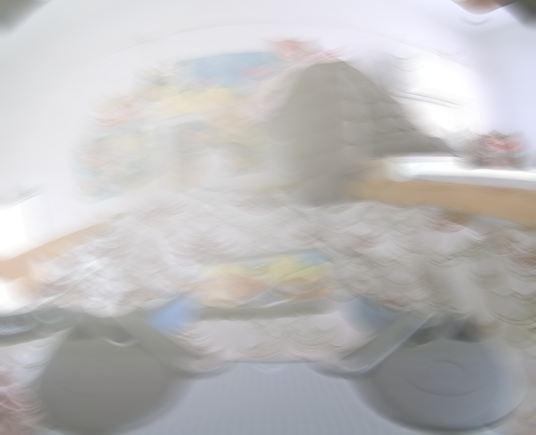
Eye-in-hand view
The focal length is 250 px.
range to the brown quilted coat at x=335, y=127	793 millimetres
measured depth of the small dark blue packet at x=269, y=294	457 millimetres
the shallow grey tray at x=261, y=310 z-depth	437 millimetres
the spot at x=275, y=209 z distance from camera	913 millimetres
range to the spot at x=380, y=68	1320 millimetres
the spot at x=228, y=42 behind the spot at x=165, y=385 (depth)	1095 millimetres
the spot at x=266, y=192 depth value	1282 millimetres
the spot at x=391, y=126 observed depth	820 millimetres
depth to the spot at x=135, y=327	69 millimetres
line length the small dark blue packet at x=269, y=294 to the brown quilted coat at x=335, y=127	631 millimetres
